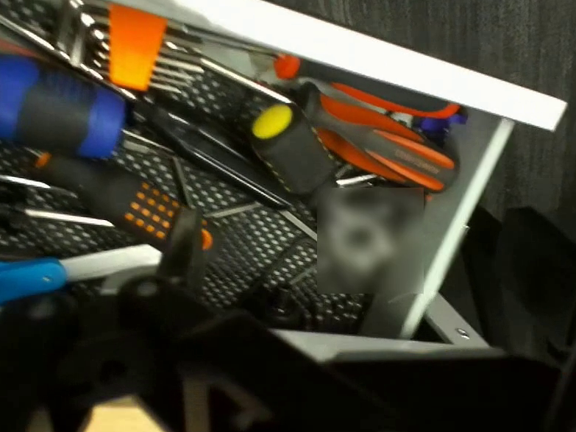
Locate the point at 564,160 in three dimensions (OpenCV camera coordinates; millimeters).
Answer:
(626, -127, 1248)

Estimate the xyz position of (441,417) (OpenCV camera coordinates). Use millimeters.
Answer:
(23, 30, 82)

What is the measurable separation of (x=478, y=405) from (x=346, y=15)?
97.3cm

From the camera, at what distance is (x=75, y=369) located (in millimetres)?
96

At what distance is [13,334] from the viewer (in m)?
0.095

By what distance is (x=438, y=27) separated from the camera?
102.8cm

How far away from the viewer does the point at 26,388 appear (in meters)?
0.083

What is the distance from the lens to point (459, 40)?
1.050m

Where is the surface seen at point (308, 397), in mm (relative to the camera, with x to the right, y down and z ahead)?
(3, 26, 76)

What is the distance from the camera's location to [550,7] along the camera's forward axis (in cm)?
107.5

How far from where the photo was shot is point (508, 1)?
1044mm

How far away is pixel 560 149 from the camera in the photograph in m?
1.231

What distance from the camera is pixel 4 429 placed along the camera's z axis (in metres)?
0.075
